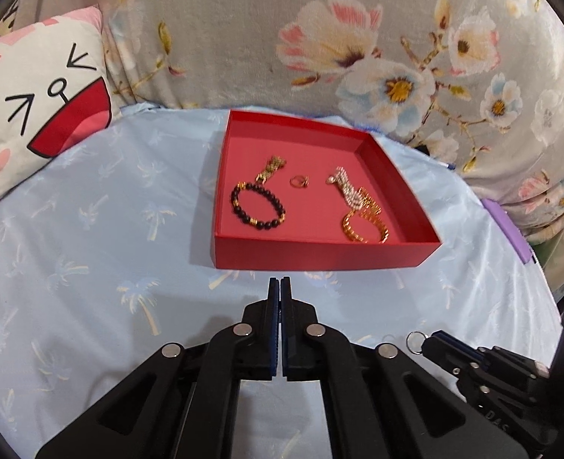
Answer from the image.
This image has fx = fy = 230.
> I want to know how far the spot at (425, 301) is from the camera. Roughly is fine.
9 inches.
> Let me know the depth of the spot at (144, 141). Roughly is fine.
11 inches.
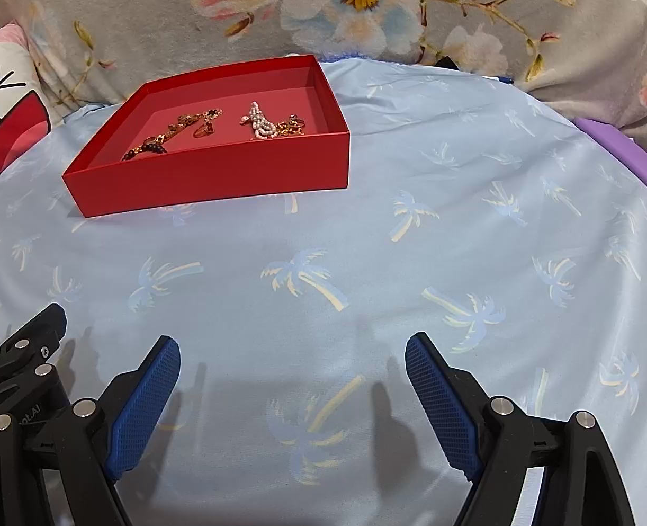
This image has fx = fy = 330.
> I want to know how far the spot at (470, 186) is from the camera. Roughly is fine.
10 inches.
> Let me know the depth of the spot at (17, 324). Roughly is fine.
6 inches.
